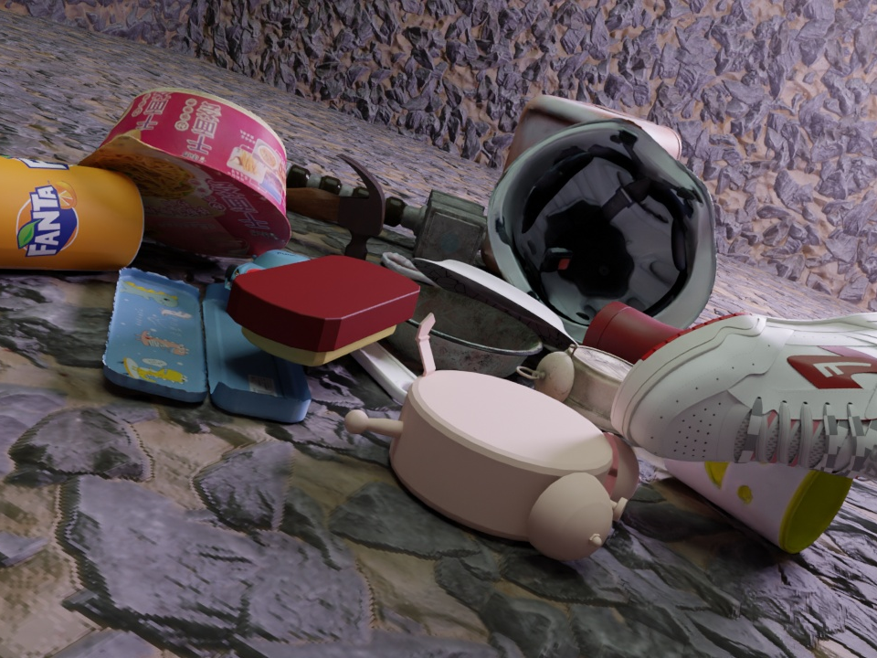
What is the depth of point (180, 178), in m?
0.680
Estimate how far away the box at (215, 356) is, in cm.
58.4
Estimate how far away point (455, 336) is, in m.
0.724
